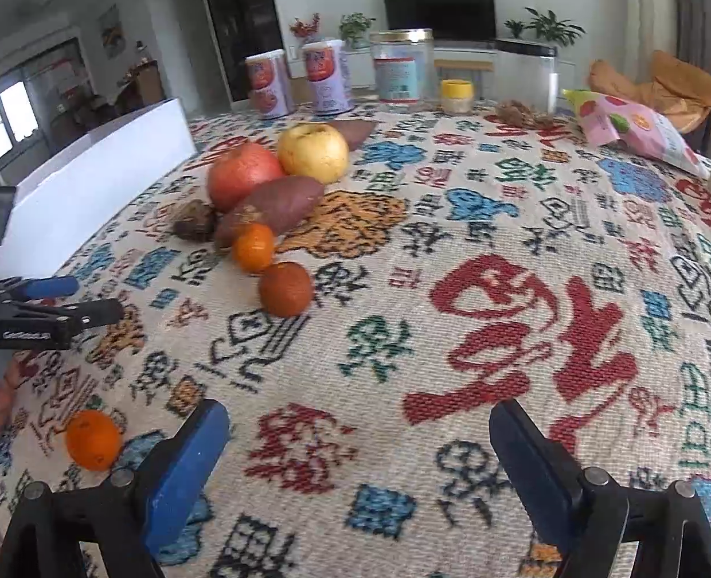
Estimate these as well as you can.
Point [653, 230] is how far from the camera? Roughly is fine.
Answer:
Point [653, 230] appears at a camera distance of 21cm.
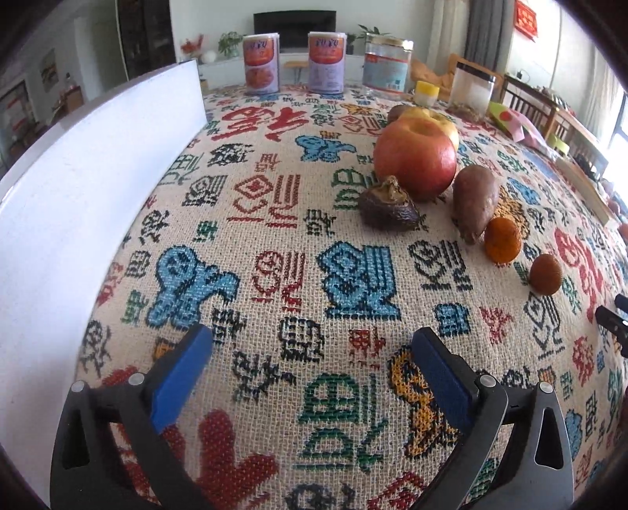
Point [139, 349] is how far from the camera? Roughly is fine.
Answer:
Point [139, 349] appears at a camera distance of 10cm.
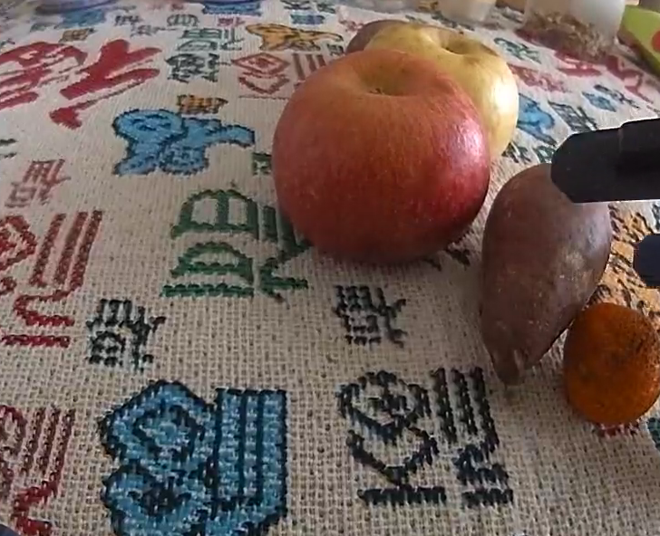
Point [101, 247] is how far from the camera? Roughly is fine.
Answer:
Point [101, 247] appears at a camera distance of 17cm.
